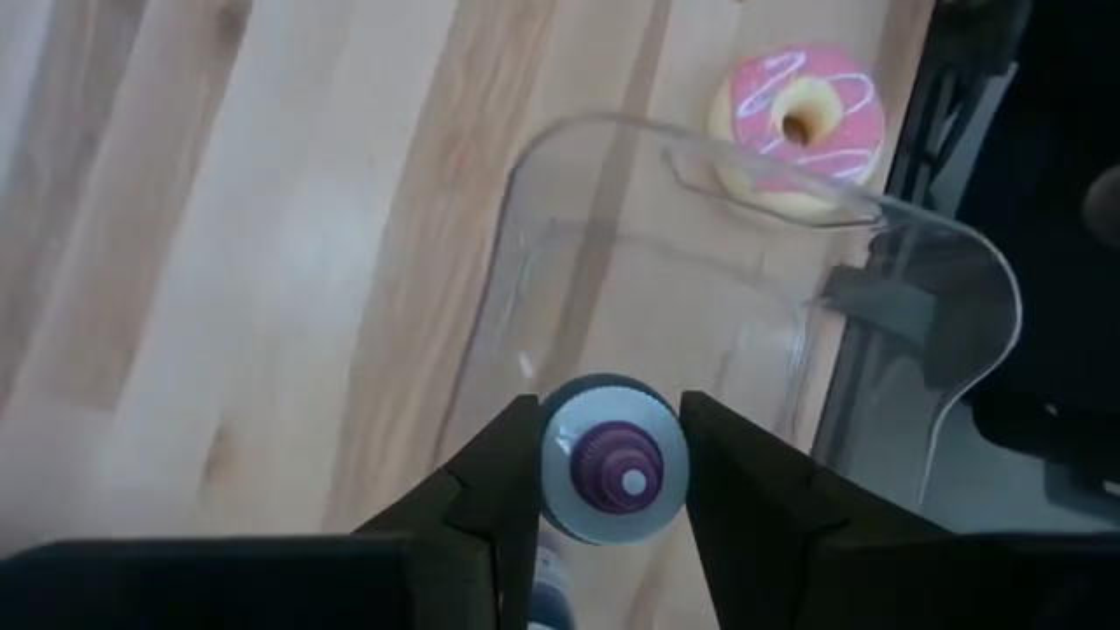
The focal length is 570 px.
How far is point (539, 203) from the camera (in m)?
0.273
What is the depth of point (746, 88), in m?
0.254
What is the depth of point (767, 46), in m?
0.285
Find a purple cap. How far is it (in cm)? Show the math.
Pixel: (616, 455)
Opposite edges: (571, 468), (662, 468)
Apparent size = 662 - 571 = 91 px
Actual size: about 1.5 cm
Depth = focal length * actual size / apparent size = 570 * 1.5 / 91 = 9.4 cm
